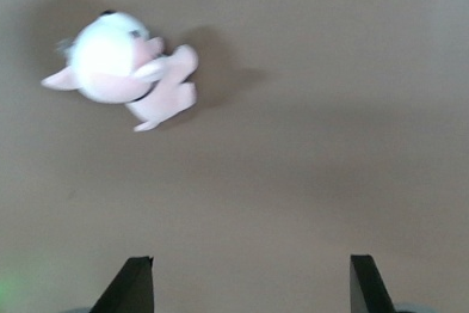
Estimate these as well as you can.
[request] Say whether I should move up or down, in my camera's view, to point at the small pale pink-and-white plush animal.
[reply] Up.
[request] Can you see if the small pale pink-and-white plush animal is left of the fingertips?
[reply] Yep.
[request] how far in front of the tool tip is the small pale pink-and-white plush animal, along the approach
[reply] 39.9 cm.
